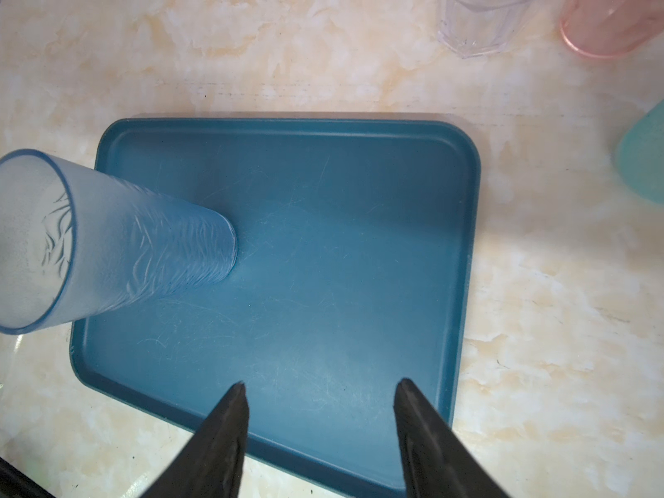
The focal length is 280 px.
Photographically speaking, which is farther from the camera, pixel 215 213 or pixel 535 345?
pixel 215 213

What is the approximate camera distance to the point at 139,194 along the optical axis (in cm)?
16.1

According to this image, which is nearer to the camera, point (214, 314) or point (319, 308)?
point (319, 308)

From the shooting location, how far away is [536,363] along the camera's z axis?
199mm

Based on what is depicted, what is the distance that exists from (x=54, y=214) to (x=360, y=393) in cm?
22.6

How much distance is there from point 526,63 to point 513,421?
9.33 inches

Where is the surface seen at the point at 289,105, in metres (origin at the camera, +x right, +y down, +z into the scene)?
(-0.039, -0.124, 0.251)

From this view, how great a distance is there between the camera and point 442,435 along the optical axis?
7.1 cm

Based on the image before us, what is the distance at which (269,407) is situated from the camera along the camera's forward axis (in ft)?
0.804

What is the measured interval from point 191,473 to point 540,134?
255 mm

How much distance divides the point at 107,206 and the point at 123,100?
0.838 feet

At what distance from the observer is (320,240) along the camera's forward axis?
235 millimetres

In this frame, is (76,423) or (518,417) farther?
(76,423)

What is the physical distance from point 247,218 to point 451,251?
0.173 m

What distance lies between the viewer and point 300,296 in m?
0.238

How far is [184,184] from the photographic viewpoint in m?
0.272

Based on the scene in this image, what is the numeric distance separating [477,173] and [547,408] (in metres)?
0.156

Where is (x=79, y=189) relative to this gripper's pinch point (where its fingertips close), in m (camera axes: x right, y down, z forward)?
(-0.111, -0.072, 0.027)

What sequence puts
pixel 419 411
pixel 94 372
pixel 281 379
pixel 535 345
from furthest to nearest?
pixel 94 372, pixel 281 379, pixel 535 345, pixel 419 411

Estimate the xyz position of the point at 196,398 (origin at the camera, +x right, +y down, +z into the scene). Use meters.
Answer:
(-0.129, 0.131, 0.265)

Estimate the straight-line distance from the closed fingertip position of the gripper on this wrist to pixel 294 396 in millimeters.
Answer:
161

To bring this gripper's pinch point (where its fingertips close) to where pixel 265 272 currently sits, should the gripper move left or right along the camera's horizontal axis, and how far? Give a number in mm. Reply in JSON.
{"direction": "left", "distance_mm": 54}

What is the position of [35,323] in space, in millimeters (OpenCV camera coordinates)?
(-133, 31, 122)

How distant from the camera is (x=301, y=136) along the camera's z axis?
0.793 feet

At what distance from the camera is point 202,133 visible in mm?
269

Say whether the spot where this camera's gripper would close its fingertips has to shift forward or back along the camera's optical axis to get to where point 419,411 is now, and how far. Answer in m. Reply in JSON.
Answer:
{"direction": "back", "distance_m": 0.018}

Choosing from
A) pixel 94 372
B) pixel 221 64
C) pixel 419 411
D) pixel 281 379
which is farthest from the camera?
pixel 94 372
